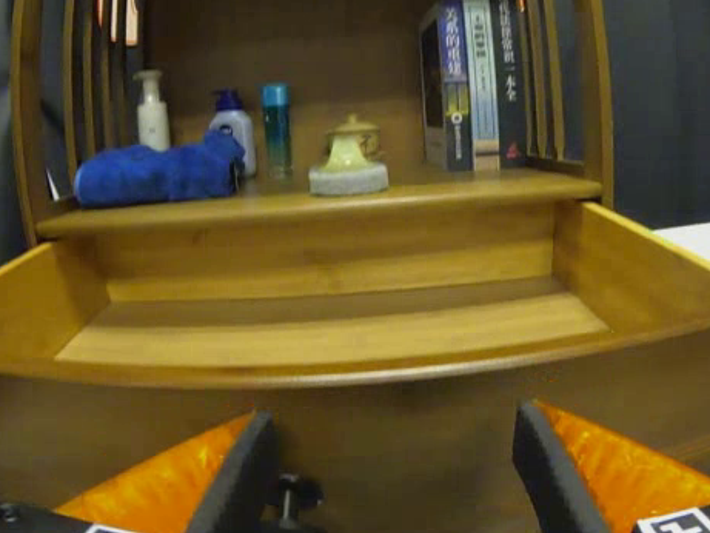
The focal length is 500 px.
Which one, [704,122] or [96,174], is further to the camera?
[704,122]

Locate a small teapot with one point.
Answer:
(358, 134)

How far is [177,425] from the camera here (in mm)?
155

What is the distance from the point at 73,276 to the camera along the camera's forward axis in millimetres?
451

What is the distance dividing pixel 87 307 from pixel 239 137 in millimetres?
340

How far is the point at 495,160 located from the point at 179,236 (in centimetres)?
38.5

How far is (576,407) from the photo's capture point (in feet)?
0.52

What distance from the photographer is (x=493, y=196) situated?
16.47 inches

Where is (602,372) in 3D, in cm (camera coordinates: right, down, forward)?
(8.2, 4.3, 15.2)

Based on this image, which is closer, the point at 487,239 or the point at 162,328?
the point at 162,328

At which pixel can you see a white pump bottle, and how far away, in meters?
(150, 108), 0.637 meters

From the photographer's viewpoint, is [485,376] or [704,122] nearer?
[485,376]

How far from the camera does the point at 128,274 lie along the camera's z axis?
516mm

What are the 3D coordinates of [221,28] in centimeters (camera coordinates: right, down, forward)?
(-21.5, -41.4, 67.9)

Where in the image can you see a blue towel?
(157, 176)

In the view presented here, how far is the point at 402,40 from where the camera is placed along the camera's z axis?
0.70 m

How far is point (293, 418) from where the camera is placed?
15.3cm

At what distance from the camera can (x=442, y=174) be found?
578 millimetres

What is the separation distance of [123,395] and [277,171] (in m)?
0.58

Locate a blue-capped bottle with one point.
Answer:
(231,122)

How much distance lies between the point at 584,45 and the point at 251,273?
1.385ft
